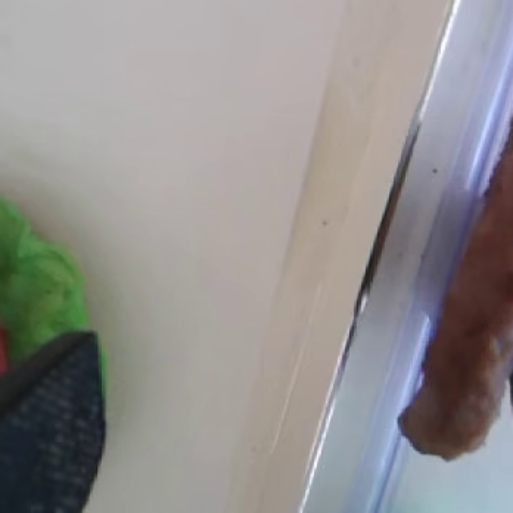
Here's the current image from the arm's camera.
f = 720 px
Q1. In order to align with the patty @ (501, 279), should the arm translate left or right?
A1. right

Q2. Along the tool's pointing axis, how far past the tip is the patty @ (501, 279) (centimeters)? Number only.
A2. 1.3

